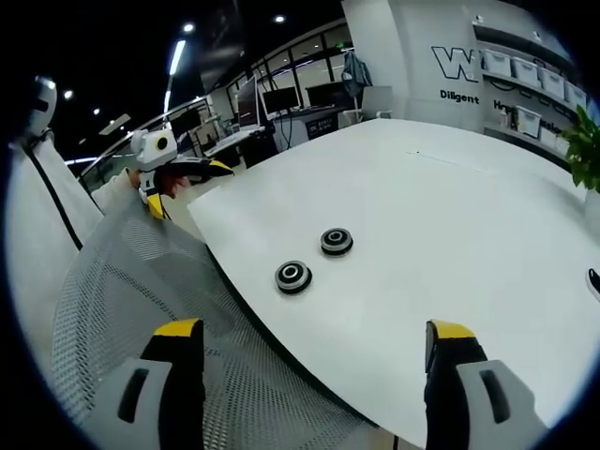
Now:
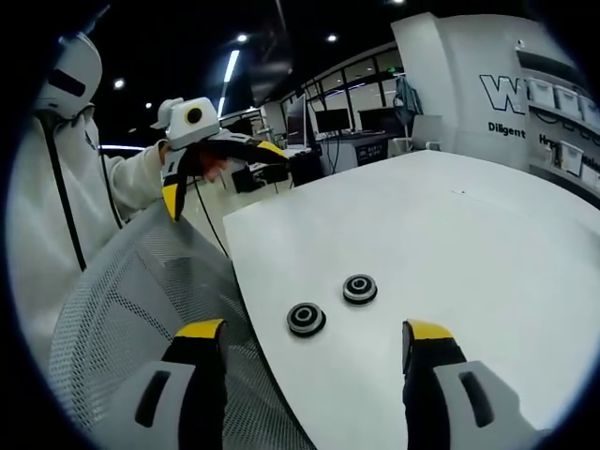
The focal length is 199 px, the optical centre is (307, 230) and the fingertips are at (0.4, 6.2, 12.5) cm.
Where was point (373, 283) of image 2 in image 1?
[348, 235]
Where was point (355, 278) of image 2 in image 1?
[331, 232]
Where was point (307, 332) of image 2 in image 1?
[296, 288]
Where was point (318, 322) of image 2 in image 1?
[305, 278]
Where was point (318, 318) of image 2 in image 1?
[304, 273]
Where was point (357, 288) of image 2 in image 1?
[334, 240]
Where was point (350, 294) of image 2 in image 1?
[327, 246]
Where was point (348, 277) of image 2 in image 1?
[324, 232]
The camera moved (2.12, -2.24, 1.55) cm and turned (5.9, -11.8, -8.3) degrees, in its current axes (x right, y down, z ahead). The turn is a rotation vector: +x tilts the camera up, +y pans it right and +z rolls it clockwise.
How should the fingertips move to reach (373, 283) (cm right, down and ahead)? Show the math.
Match in image 1: (348, 235)
Lens distortion: too large to triangulate
Depth ≈ 23.2 cm
Right of the camera ≈ 8.2 cm
Down from the camera ≈ 6.6 cm
Offset = (right, down, depth) − fingertips = (8.2, 6.6, 23.2) − (0.4, 6.2, 12.5) = (7.8, 0.4, 10.7) cm
Between the fingers? no
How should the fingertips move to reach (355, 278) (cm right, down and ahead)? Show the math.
Match in image 1: (331, 232)
Lens distortion: too large to triangulate
Depth ≈ 24.7 cm
Right of the camera ≈ 6.2 cm
Down from the camera ≈ 6.3 cm
Offset = (right, down, depth) − fingertips = (6.2, 6.3, 24.7) − (0.4, 6.2, 12.5) = (5.8, 0.1, 12.2) cm
Between the fingers? no
